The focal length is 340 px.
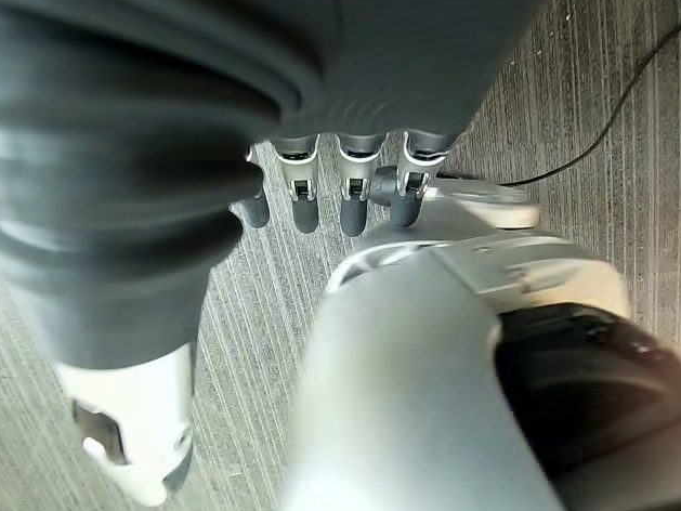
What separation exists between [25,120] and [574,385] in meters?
0.15

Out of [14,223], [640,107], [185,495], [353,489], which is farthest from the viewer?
[185,495]

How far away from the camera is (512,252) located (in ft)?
0.59

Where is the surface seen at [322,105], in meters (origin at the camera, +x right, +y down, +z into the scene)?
(-0.004, -0.033, 0.079)

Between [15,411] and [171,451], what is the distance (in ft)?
3.79

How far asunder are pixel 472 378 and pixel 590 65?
680 millimetres

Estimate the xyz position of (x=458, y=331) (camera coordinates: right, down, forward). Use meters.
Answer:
(0.044, 0.029, 0.129)

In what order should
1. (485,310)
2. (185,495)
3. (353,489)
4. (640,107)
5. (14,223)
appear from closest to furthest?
(14,223)
(353,489)
(485,310)
(640,107)
(185,495)

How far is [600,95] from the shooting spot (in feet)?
1.94

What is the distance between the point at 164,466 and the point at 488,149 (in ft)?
2.19

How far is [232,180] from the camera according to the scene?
0.06 m

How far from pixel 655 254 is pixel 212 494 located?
3.839ft

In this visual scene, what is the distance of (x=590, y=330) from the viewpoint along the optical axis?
13.9cm

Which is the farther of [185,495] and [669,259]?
[185,495]

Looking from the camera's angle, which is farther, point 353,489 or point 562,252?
point 562,252

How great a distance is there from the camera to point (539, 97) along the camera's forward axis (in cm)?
60.0

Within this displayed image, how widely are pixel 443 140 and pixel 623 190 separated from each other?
0.68m

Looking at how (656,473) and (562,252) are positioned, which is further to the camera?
(562,252)

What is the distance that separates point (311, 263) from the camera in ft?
2.31

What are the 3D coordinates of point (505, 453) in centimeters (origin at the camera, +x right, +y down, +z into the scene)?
(4.3, 5.2, 8.9)

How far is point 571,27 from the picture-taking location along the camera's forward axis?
1.871 ft

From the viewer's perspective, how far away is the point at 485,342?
0.12 m

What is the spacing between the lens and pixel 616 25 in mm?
563
